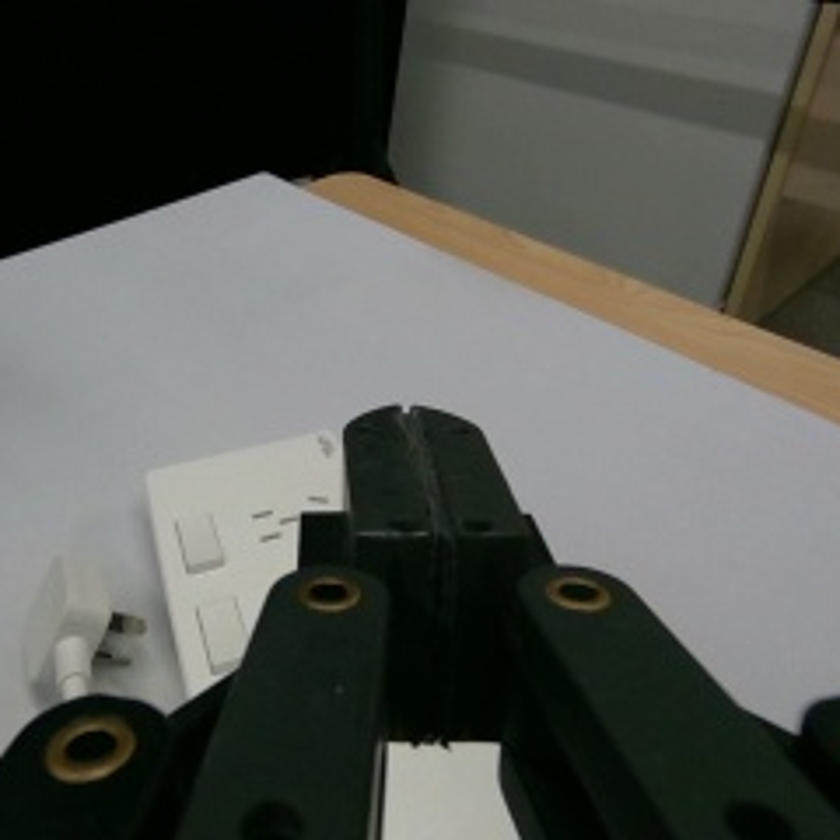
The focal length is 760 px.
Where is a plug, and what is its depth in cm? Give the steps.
Pixel: (75, 621)
Edges: (26, 666), (108, 595)
Apparent span = sqrt((108 - 26)**2 + (666 - 595)**2) = 108 px
True span ~ 3.6 cm
Depth = focal length * true span / apparent span = 760 * 3.6 / 108 = 25.3 cm
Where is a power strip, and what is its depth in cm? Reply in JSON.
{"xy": [229, 498], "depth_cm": 30.7}
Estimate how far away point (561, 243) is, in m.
1.661
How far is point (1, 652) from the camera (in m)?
0.279
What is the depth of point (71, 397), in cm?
40.7
